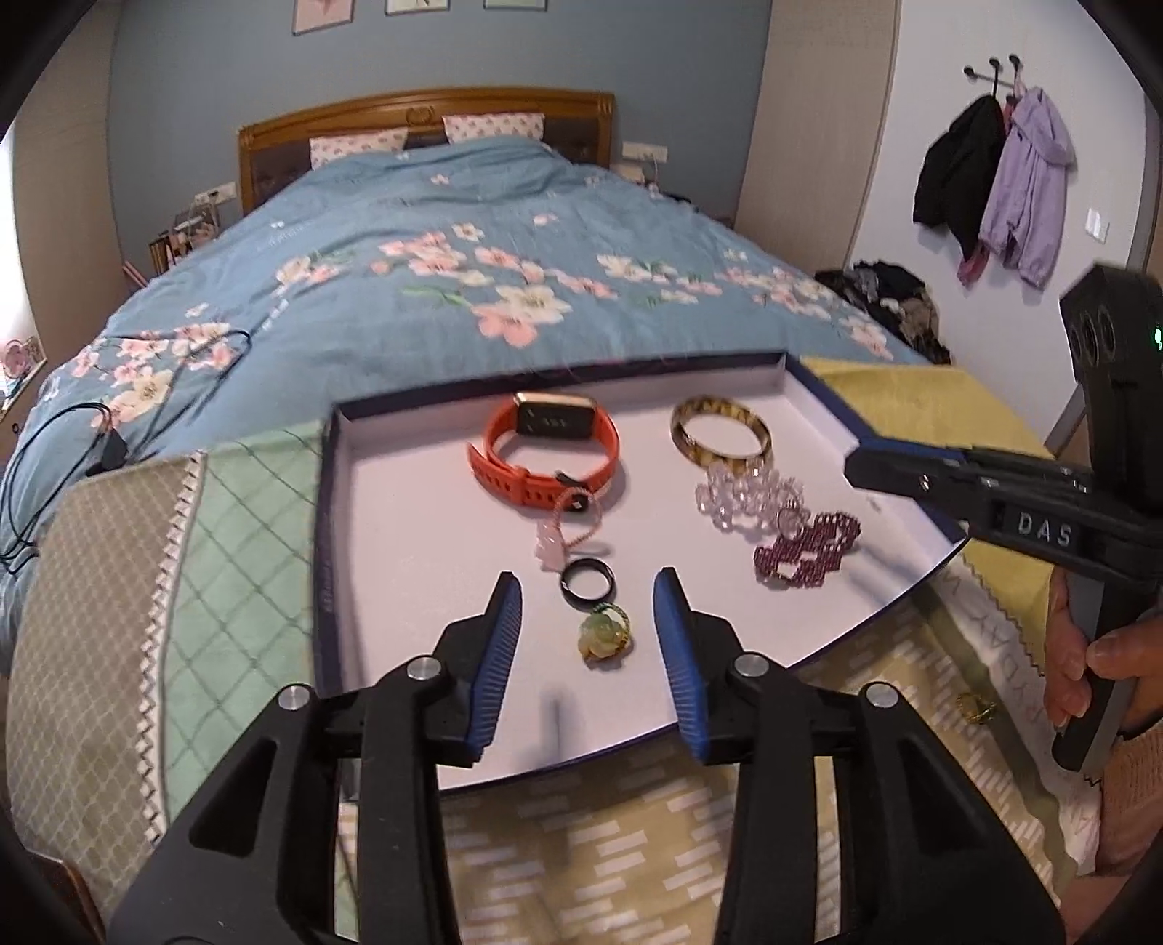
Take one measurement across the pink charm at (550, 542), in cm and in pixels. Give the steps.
True size ≈ 2.2 cm
Endpoints: (550, 520), (550, 570)
Size in pixels = 570 − 520 = 50 px
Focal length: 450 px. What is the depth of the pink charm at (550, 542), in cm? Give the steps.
Depth = focal length × true size ÷ size in pixels = 450 × 2.2 ÷ 50 = 19.8 cm
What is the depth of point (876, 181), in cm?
130.7
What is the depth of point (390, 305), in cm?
43.9
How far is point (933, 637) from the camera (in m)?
0.17
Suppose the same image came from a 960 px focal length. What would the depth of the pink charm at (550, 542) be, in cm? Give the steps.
Depth = focal length × true size ÷ size in pixels = 960 × 2.2 ÷ 50 = 42.2 cm
